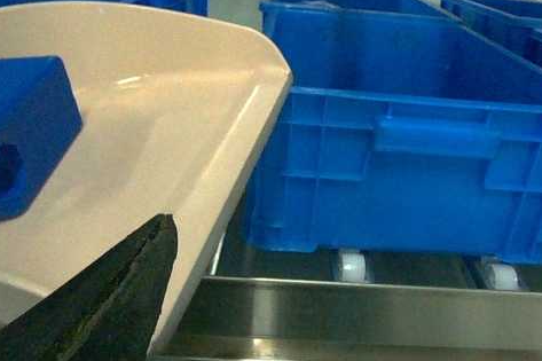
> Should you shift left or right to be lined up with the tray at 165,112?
Left
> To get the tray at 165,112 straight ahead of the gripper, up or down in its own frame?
Down
